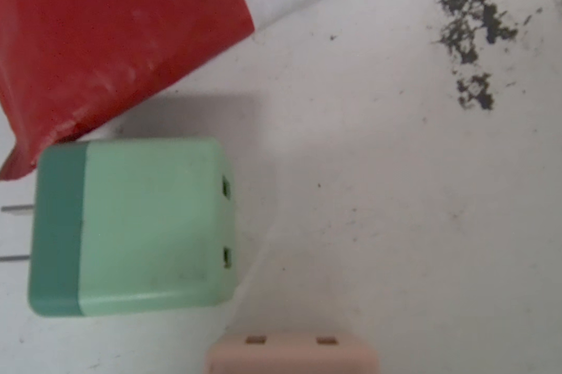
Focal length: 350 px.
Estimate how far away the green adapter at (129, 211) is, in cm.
7.9
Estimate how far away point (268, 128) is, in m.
0.114
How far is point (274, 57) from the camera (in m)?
0.118
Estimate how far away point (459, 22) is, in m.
0.117
